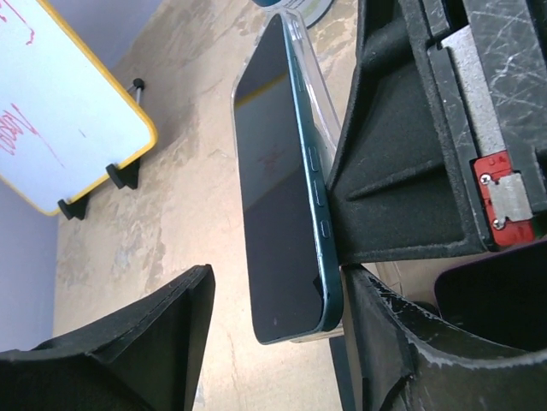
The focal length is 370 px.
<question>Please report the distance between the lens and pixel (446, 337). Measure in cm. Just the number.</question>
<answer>7.2</answer>
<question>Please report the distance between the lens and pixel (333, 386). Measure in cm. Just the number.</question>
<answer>22.7</answer>
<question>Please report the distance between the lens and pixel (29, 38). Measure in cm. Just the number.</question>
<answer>37.4</answer>
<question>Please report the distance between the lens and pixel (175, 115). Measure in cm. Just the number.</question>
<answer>44.0</answer>
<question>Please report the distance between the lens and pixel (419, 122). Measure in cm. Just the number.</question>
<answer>10.0</answer>
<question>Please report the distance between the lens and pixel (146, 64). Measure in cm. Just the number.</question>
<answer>53.0</answer>
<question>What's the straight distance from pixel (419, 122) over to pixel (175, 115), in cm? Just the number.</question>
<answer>38.2</answer>
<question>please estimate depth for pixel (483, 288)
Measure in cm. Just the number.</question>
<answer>17.3</answer>
